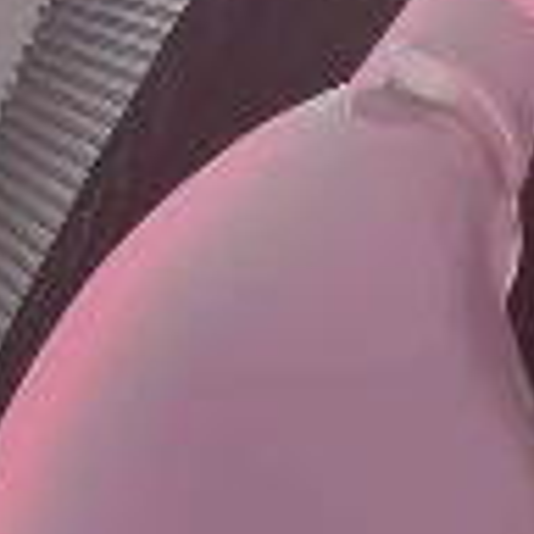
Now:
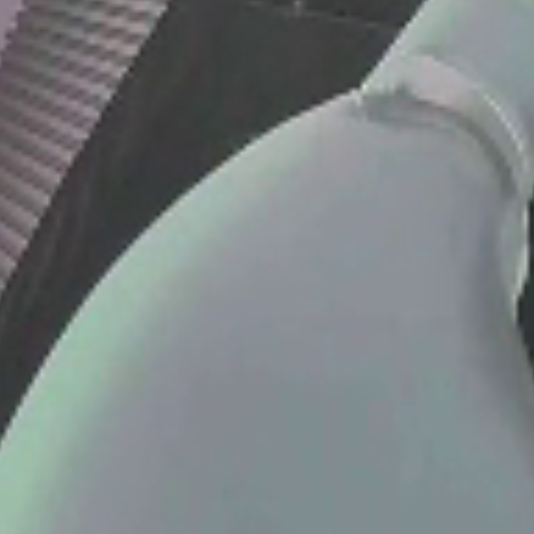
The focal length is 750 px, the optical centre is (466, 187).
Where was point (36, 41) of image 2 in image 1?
[69, 18]
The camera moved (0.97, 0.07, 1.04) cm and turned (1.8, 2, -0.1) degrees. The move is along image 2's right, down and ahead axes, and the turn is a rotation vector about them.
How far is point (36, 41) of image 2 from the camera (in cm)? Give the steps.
Match in image 1: (69, 18)
Lens distortion: too large to triangulate
Depth by eye ≈ 125.5 cm
